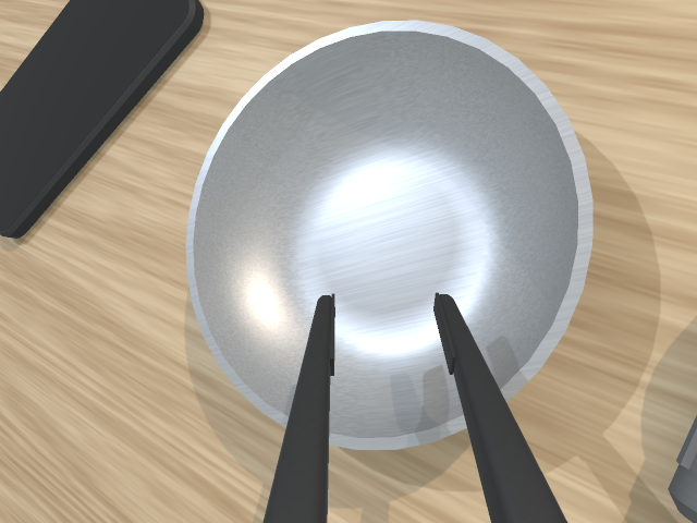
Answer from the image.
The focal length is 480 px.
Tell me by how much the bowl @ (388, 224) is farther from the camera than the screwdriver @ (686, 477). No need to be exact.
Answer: 5 cm.
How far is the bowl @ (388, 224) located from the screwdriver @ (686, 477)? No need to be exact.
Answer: 10 cm.
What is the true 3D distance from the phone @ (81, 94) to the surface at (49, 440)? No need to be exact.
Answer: 15 cm.
